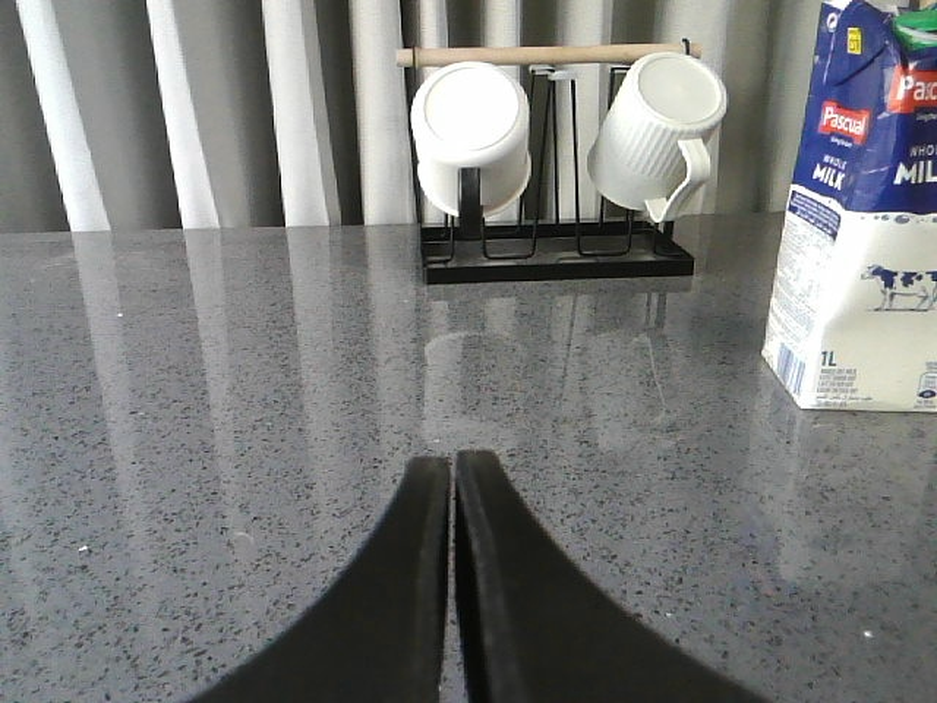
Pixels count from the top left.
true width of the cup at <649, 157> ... 84 millimetres.
